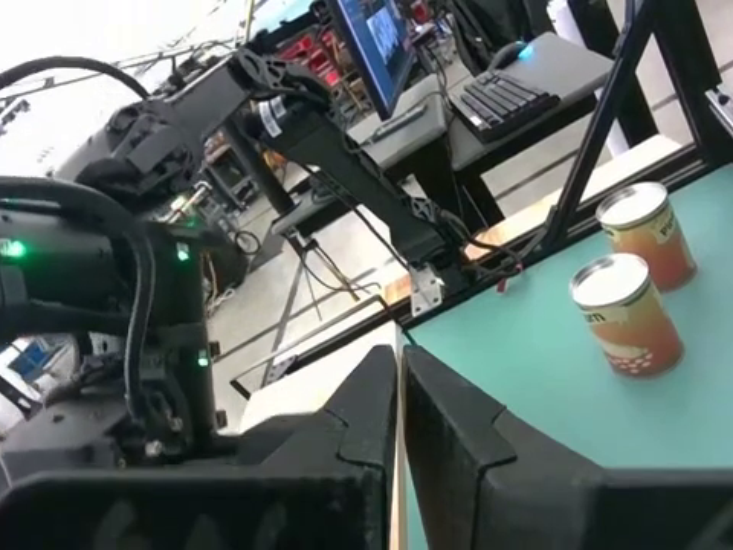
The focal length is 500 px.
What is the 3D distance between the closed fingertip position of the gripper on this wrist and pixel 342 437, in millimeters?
46

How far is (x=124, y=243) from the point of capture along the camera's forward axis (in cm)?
24.2

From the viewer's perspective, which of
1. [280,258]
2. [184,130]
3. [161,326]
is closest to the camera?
[161,326]

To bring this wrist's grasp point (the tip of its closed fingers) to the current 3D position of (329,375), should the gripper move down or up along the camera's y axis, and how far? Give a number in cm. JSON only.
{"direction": "down", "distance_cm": 8.2}

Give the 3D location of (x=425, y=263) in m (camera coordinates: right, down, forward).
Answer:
(0.085, -0.017, 0.728)

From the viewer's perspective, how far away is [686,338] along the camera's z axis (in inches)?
18.43

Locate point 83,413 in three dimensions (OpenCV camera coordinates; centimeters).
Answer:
(-12.5, 6.1, 21.2)

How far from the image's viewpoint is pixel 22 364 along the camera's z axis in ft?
17.008

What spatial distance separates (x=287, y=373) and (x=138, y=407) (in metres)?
0.657

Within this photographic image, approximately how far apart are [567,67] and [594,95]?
6.87 inches

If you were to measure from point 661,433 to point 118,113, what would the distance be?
18.25 inches

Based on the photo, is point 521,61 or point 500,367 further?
point 521,61

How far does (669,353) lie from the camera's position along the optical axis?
1.480 ft

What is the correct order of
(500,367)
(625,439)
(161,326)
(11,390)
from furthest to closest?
1. (11,390)
2. (500,367)
3. (625,439)
4. (161,326)

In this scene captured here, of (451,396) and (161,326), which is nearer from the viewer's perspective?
(451,396)

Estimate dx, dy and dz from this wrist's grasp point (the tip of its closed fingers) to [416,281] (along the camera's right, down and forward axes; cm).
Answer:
(7.3, -0.9, 69.7)

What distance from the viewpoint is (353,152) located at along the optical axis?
54.2 cm

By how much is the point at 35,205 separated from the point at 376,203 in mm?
420

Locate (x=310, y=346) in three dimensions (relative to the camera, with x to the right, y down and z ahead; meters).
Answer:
(-0.100, 0.126, 0.876)

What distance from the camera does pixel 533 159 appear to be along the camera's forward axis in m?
3.048

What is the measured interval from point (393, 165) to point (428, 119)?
146 millimetres

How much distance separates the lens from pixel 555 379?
20.52 inches

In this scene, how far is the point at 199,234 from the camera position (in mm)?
285

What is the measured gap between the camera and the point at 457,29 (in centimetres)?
321.2

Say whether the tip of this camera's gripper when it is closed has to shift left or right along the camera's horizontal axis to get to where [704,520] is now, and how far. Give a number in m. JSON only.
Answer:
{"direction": "right", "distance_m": 0.018}

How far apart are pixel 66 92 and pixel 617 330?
5.585 m

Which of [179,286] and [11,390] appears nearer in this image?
[179,286]
